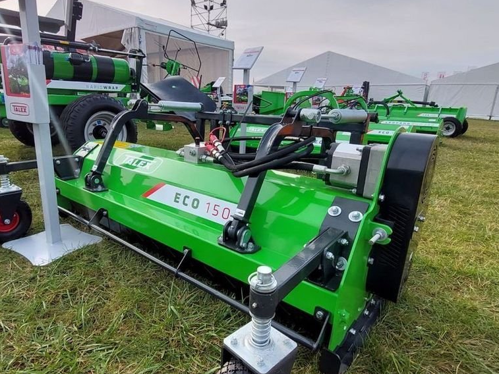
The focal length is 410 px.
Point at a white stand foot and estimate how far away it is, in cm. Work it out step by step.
Location: (47, 249)
Edge pixels: (4, 247), (100, 238)
Span in the image = √((100 − 4)² + (247 − 238)²) = 96 px
Real span ≈ 43.1 cm
Distance = focal length × real span / span in the image = 410 × 43.1 / 96 = 184.1 cm
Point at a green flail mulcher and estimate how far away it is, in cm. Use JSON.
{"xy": [250, 238], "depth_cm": 134.2}
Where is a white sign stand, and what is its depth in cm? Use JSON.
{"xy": [39, 116], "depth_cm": 160.5}
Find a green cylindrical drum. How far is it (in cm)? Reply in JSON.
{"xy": [51, 64], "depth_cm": 324.5}
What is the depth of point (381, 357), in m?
1.249
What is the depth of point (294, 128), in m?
1.377
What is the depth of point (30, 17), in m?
1.535
